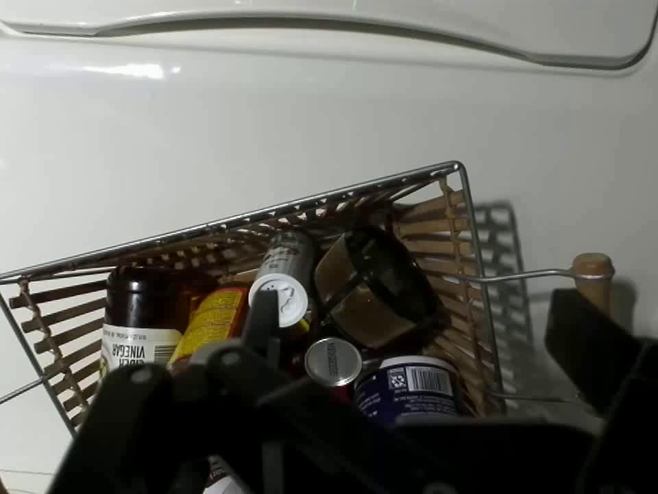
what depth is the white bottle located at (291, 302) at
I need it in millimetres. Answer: ~347 mm
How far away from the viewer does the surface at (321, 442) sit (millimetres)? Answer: ~82 mm
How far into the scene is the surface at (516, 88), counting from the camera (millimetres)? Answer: ~384 mm
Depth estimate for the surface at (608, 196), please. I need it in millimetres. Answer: ~408 mm
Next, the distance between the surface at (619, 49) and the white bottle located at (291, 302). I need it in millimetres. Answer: ~301 mm
